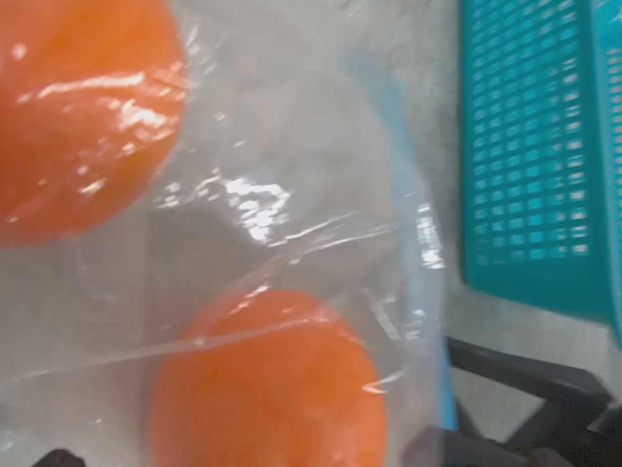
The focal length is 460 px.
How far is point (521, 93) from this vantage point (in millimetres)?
326

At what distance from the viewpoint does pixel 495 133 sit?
34.0 cm

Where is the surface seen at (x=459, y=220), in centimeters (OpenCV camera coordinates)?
(11.1, -1.0, 34.9)

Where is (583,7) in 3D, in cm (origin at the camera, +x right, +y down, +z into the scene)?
(17.7, -13.9, 29.5)

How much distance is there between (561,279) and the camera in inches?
11.28

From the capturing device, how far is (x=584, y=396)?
0.169m

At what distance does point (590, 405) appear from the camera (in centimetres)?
16.6

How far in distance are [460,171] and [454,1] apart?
0.139m

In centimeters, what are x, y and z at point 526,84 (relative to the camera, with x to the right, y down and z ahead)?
(15.3, -10.0, 32.5)

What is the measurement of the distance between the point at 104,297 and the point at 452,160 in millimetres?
273

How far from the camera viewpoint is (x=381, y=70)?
289 mm

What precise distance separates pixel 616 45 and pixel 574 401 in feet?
1.545

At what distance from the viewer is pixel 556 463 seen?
8.7 cm

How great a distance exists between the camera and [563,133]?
297mm

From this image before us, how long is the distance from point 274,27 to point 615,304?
0.229 m

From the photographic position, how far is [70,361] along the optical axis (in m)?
0.146

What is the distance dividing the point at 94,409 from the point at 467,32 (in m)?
0.364
